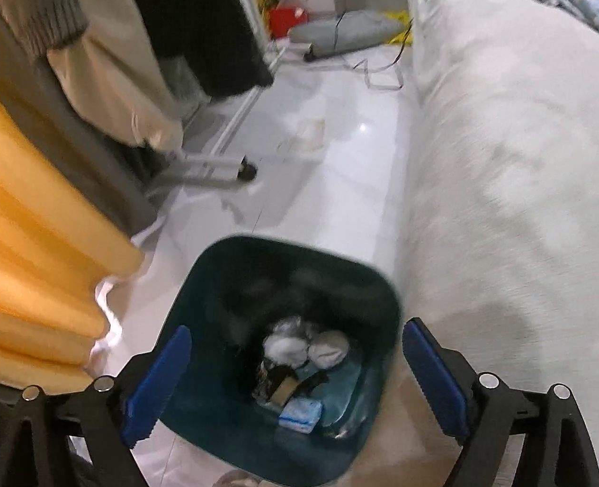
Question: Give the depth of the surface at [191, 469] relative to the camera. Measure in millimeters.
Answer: approximately 426 millimeters

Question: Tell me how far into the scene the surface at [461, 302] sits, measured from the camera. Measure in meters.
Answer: approximately 0.133 meters

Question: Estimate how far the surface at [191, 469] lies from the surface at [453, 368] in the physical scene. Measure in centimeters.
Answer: approximately 60.8 centimeters

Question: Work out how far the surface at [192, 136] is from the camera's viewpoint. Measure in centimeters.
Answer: approximately 85.1 centimeters

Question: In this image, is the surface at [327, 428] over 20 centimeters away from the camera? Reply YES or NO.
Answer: YES

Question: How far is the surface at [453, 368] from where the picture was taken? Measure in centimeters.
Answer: approximately 7.4 centimeters

